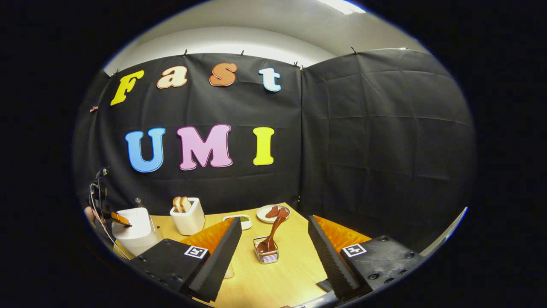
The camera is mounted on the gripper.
Compute the depth of the wooden spoon at pixel (273, 232) in camera coordinates.
[1] 1.77 m
[2] 0.87 m
[3] 0.42 m
Answer: 3
camera-to-surface at (189, 170) minus camera-to-chopstick holder at pixel (266, 250)?
[1] 0.10 m
[2] 0.15 m
[3] 0.39 m
[4] 0.24 m
Answer: 3
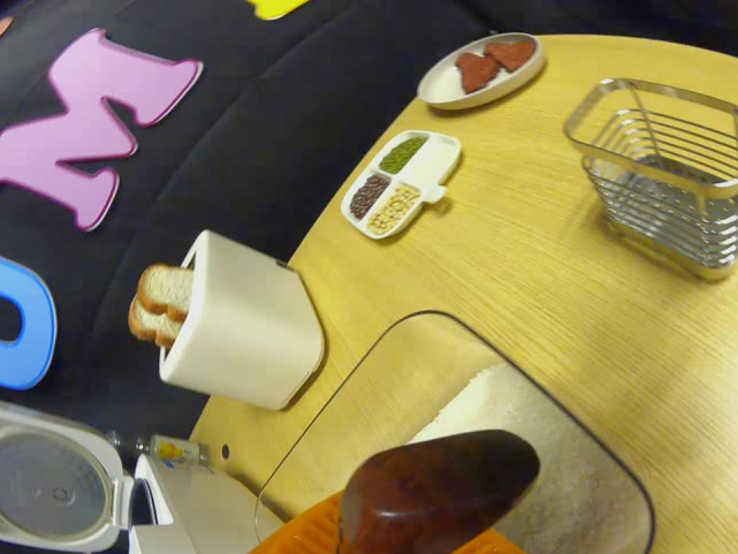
Compute the depth of the surface at (281, 172) in camera coordinates.
[1] 1.29 m
[2] 0.63 m
[3] 0.15 m
[4] 0.31 m
Answer: 2
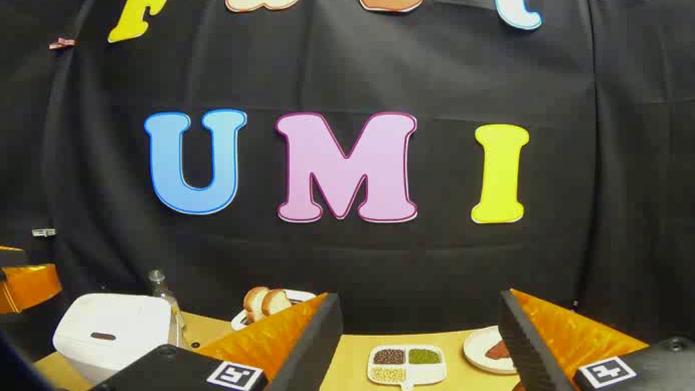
Compute the depth of the surface at (666, 282) in camera coordinates.
[1] 0.52 m
[2] 1.12 m
[3] 0.24 m
[4] 0.11 m
Answer: 1
